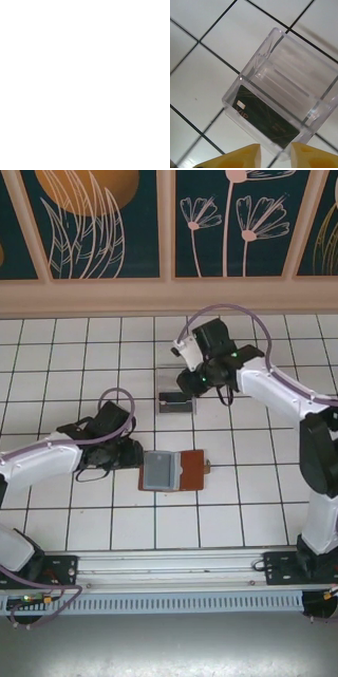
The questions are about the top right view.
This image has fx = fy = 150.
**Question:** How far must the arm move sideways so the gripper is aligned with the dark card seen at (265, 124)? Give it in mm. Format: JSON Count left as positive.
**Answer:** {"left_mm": 11}

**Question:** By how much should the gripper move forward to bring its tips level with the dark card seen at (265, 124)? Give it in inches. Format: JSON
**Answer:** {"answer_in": 3.1}

